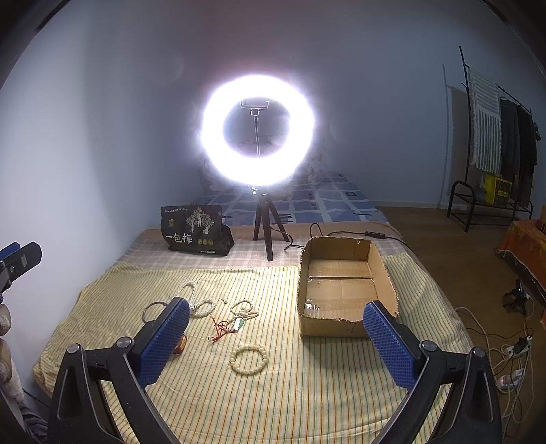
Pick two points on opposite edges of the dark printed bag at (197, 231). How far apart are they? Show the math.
Real size ≈ 13.9 cm
Edge pixels: (196, 205), (198, 252)
Size in the image = √((198 - 196)² + (252 - 205)²) = 47 px
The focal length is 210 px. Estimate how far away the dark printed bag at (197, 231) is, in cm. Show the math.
Depth = focal length · real size / size in the image = 210 · 13.9 / 47 = 62.1 cm
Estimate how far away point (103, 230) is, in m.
0.54
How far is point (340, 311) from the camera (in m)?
0.37
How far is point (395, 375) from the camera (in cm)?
6.2
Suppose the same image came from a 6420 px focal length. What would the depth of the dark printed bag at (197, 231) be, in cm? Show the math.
Depth = focal length · real size / size in the image = 6420 · 13.9 / 47 = 1898.7 cm
